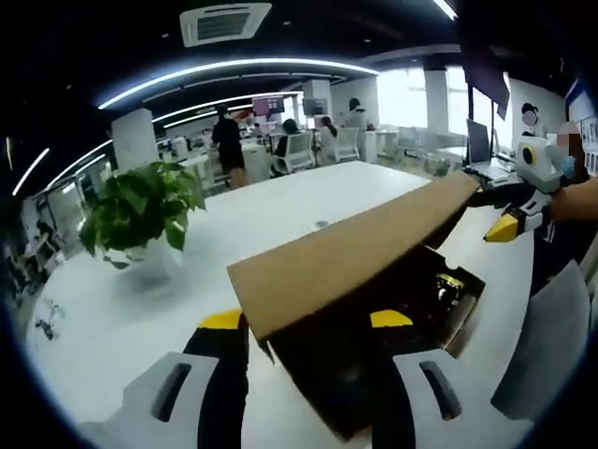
<question>Measure the surface at (311, 129) to the surface at (434, 166), straight line. Roughly is fine. Don't use digits.</question>
<answer>Two hundred thirty-nine centimetres</answer>
<question>How much further from the lens than the surface at (254, 347) is the surface at (311, 129)? Roughly is fine. Don't use digits.</question>
<answer>Three hundred thirty centimetres</answer>
<question>What is the depth value of the surface at (420, 142)? Roughly is fine. Don't use digits.</question>
<answer>Three hundred ninety-three centimetres</answer>
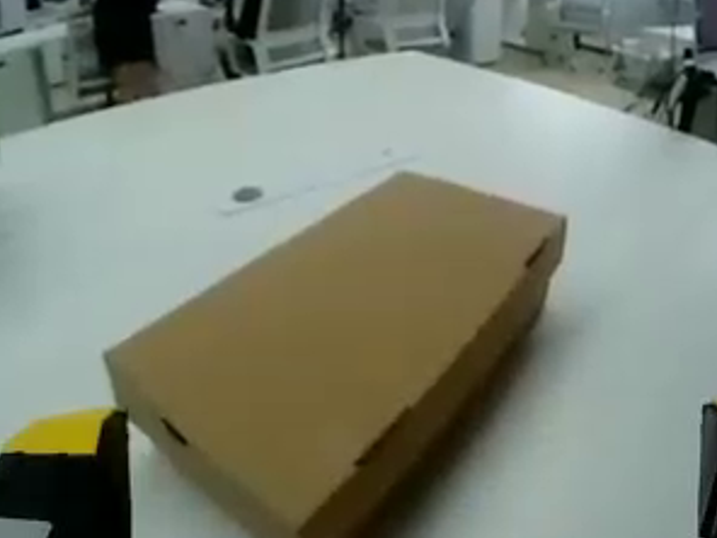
<question>Measure the surface at (684, 146) to the surface at (122, 173), straight line. Roughly is fine. Don't use digits.</question>
<answer>Eighty-nine centimetres</answer>
<question>What is the depth value of the surface at (684, 146)? Roughly is fine. Don't use digits.</question>
<answer>Seventy centimetres</answer>
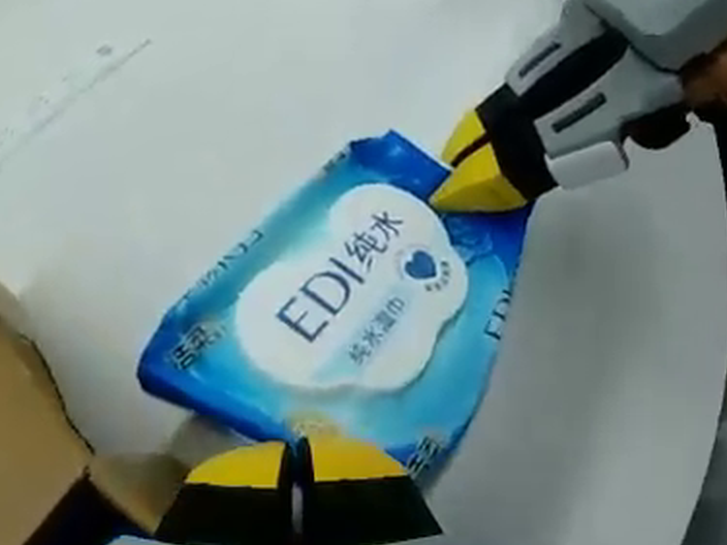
<question>Measure the surface at (142, 111) to the surface at (444, 332), straight line. Roughly is fine. Don't use digits.</question>
<answer>Twenty-six centimetres</answer>
<question>What is the depth value of the surface at (444, 332)? Roughly is fine. Don't use digits.</question>
<answer>Seventeen centimetres</answer>
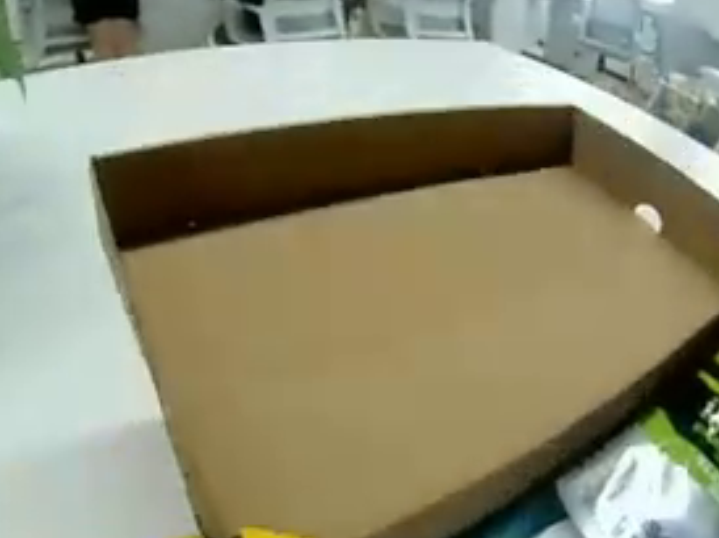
<question>Measure the surface at (625, 413) to the surface at (447, 421), straight line. Roughly is fine. Don't use digits.</question>
<answer>Eleven centimetres</answer>
<question>What is the depth value of the surface at (447, 421)? Roughly is fine. Don't use digits.</question>
<answer>Seventeen centimetres</answer>
